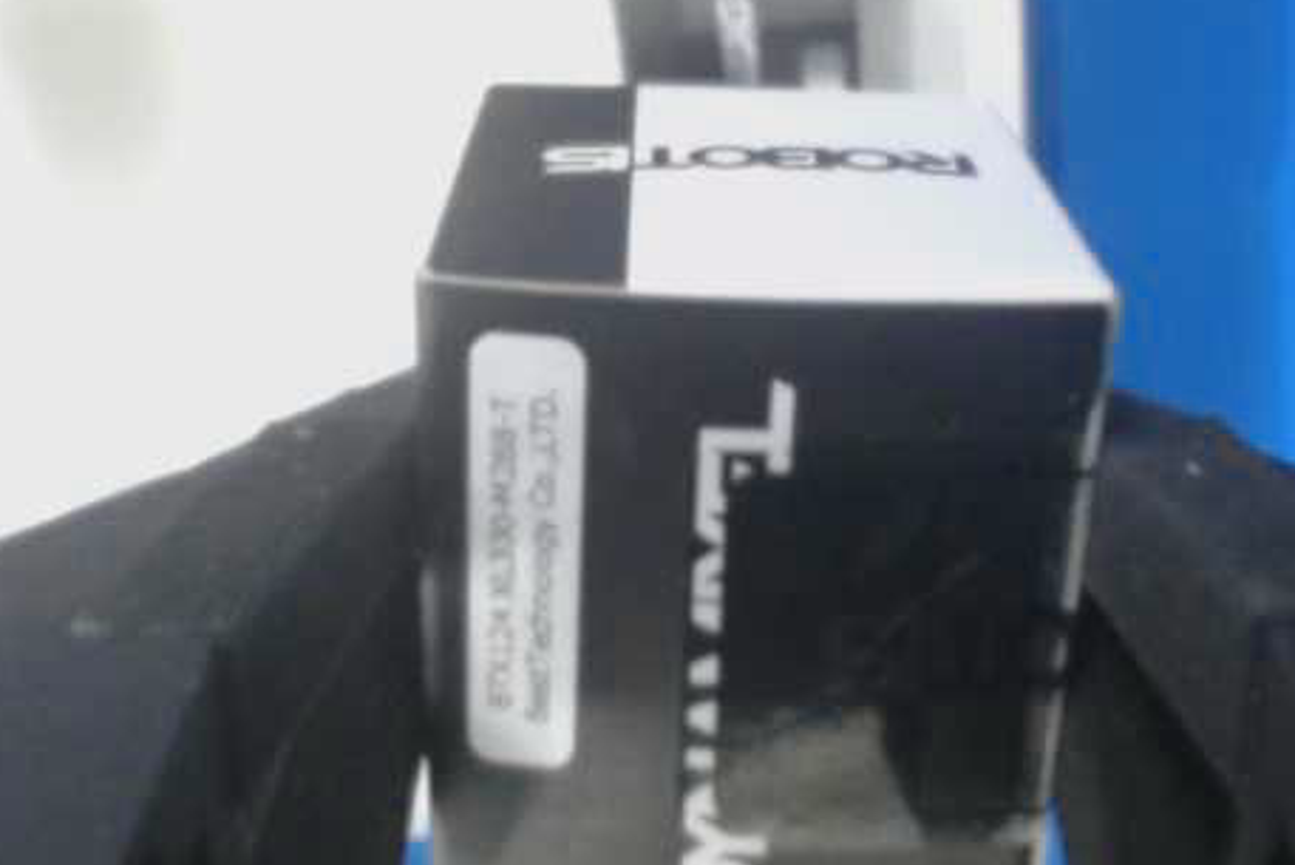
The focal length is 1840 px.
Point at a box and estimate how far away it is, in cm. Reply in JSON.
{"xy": [763, 350], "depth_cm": 11.1}
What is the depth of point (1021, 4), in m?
0.36
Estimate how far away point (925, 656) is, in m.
0.12
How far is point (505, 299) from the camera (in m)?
0.11
